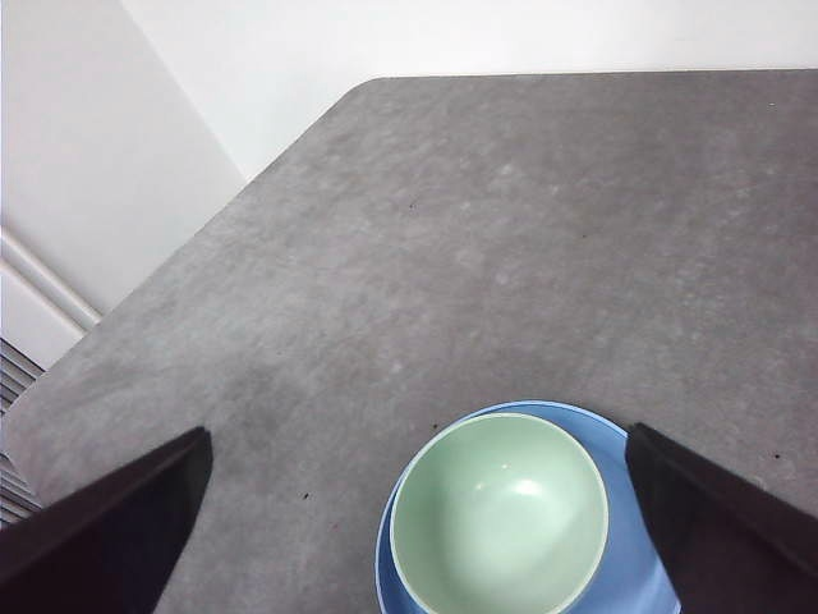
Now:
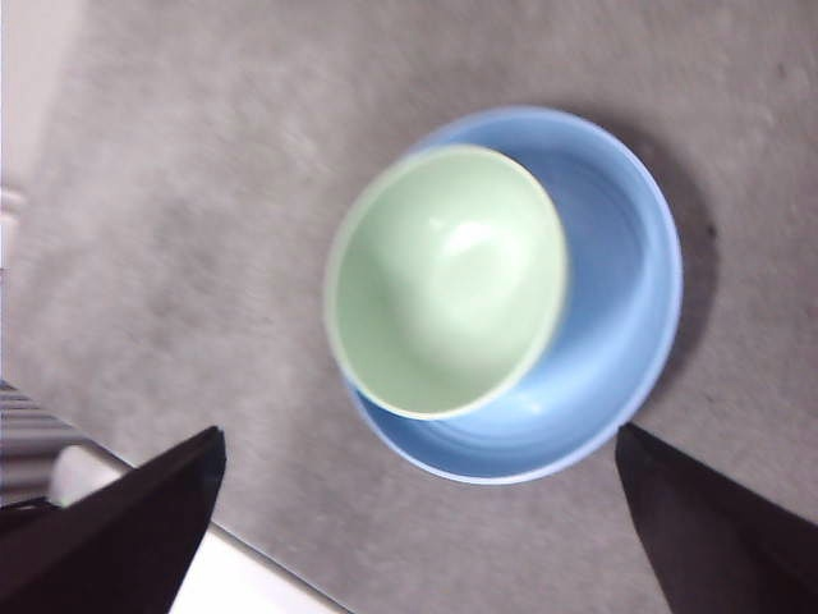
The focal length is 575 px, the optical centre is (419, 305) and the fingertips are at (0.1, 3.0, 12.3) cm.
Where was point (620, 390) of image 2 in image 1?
out of view
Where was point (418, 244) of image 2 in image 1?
[473, 478]
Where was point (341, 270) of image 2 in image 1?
[409, 477]
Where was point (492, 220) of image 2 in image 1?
[543, 482]
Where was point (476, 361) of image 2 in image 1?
[498, 598]
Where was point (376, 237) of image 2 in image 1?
[443, 460]
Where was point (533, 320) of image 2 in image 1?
[559, 583]
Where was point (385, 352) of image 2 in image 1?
[424, 559]
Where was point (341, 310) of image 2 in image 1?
[399, 510]
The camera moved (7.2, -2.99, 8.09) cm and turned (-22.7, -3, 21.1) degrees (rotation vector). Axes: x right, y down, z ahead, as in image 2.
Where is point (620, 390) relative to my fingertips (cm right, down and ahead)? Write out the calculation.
Match in image 1: out of view, so can't triangulate
Estimated depth ≈ 27.3 cm
Right of the camera = (x - centre x) · depth / focal length = (620 - 419) · 27.3 / 575 = 9.5 cm
Down from the camera = (y - centre y) · depth / focal length = (390 - 305) · 27.3 / 575 = 4.0 cm
From the fingertips = (right, down, depth) - fingertips = (9.5, 4.0, 27.3) - (0.1, 3.0, 12.3) = (9.4, 1.0, 15.0) cm
If I closed now, would that point be between the fingertips? no
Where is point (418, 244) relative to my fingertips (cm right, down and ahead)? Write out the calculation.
Match in image 1: (473, 478)
Lens distortion: small
Corrected for the turn = (473, 478) rotated by (22.7, 3, -21.1) degrees = (517, 215)
Parallax in x = 517 - 418 = 99 px
Pixels from centre = 517 - 419 = 98 px
Depth = (focal length · move right - pixels from centre · move ahead) / parallax = (575 · 7.2 - 98 · 8.09) / 99 = (4140 - 792.82) / 99 = 3347.18 / 99 = 33.8 cm
Right of the camera = (x - centre x) · depth / focal length = (418 - 419) · 33.8 / 575 = -0.1 cm
Down from the camera = (y - centre y) · depth / focal length = (244 - 305) · 33.8 / 575 = -3.6 cm
From the fingertips = (right, down, depth) - fingertips = (-0.1, -3.6, 33.8) - (0.1, 3.0, 12.3) = (-0.2, -6.6, 21.5) cm
If I closed now, would that point be between the fingertips? no
